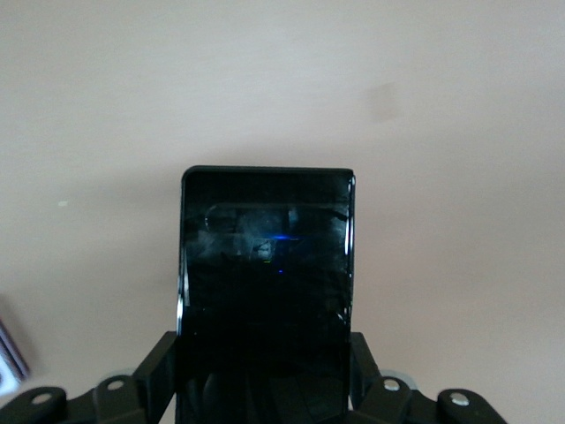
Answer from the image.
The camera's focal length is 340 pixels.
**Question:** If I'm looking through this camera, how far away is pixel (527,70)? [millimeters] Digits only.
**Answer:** 297

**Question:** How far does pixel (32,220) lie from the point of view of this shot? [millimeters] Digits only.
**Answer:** 271

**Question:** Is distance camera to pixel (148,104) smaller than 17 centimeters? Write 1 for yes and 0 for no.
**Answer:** 0

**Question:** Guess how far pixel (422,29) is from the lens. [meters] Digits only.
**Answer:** 0.277

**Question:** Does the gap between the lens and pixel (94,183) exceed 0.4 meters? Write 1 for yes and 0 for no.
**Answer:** 0

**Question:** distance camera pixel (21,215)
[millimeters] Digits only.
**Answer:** 269

